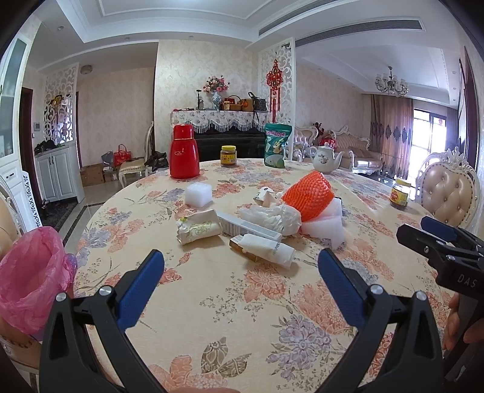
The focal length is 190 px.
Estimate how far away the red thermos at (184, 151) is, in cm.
82.6
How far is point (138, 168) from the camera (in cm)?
249.1
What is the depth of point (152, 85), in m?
3.138
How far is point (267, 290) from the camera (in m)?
0.256
